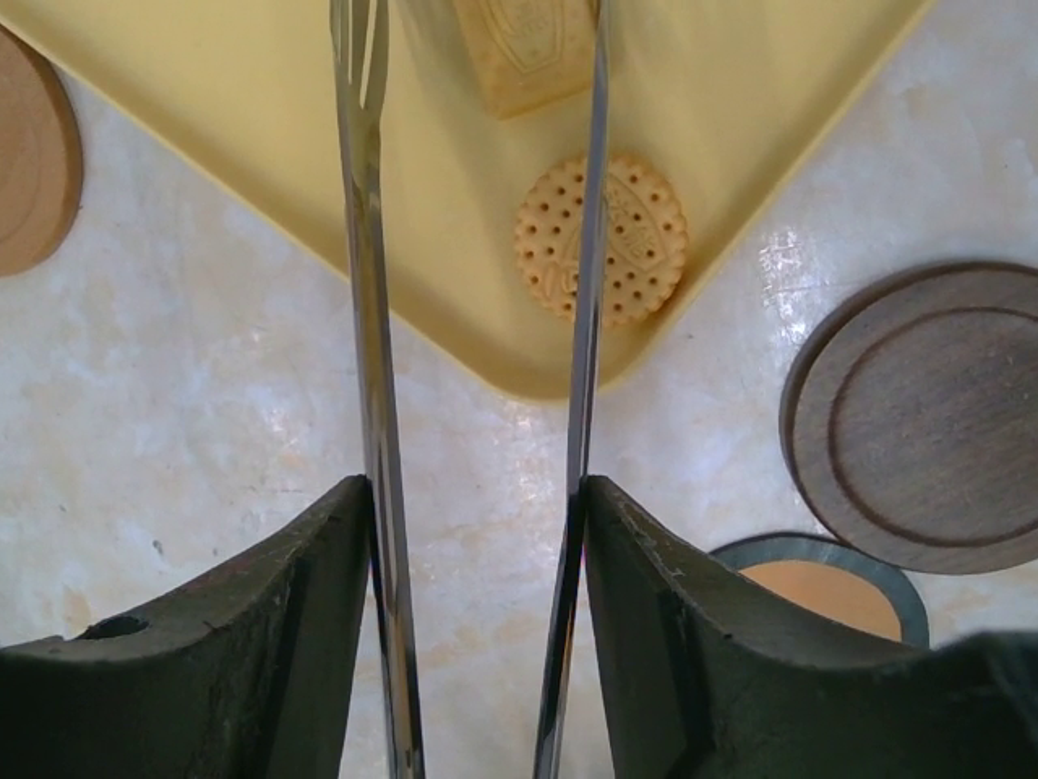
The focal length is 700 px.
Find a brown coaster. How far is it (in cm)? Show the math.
Location: (967, 393)
Opposite edges: (966, 263), (966, 572)
Size in pixels = 572 − 263 = 309 px
True size ≈ 8.9 cm
Depth = focal length × true size ÷ size in pixels = 700 × 8.9 ÷ 309 = 20.2 cm
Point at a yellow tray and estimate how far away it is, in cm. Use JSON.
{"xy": [742, 72], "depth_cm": 18.4}
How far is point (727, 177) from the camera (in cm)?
19.1
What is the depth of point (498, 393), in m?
0.212
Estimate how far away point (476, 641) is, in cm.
25.3
